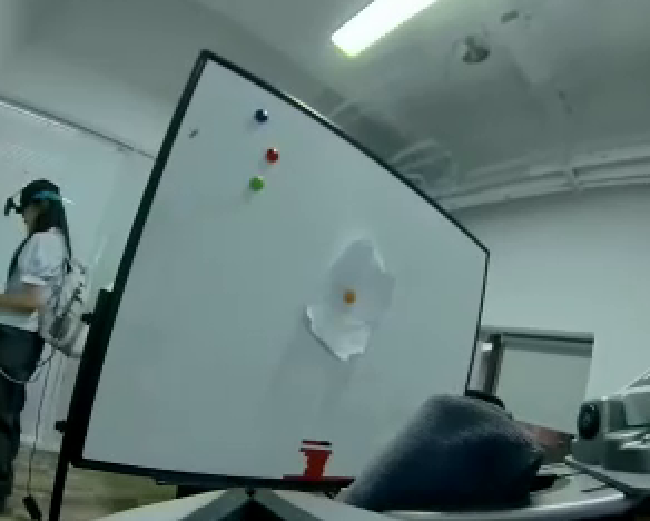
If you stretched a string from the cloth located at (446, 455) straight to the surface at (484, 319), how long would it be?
About 2869 mm.
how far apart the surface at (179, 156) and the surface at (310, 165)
About 326 mm.
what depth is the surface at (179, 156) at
About 638 mm.
